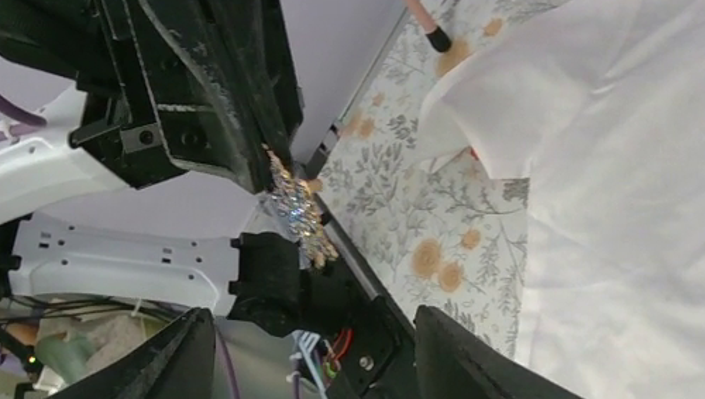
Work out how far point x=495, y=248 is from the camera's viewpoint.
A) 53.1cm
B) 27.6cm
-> A
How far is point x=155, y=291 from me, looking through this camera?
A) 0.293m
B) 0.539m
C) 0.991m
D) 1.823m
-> B
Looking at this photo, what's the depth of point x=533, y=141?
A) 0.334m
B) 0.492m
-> B
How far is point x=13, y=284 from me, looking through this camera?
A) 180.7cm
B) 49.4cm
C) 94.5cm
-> B
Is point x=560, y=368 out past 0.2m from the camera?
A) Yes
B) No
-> A
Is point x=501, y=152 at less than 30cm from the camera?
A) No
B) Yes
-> A
